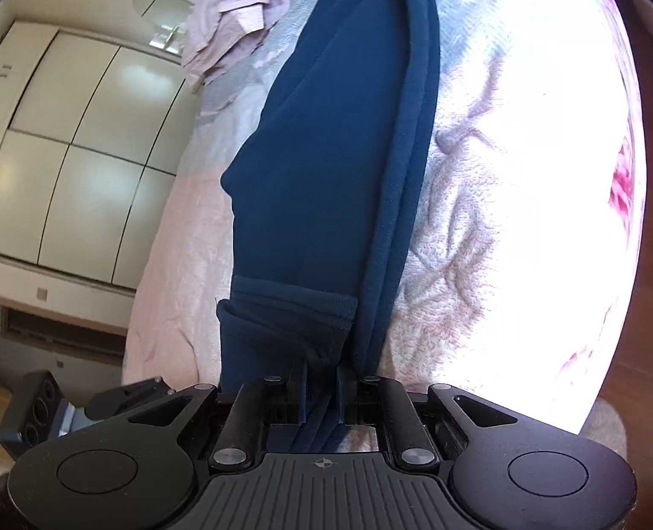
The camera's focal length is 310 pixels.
From the camera, the spot at 410,111 is more distant than the spot at 503,388 by 1.3 inches.
The Euclidean distance from the spot at 400,204 to the spot at 218,411 measures 5.0 inches.
The distance of the spot at 92,97 from the spot at 410,111 is about 90.8 inches.
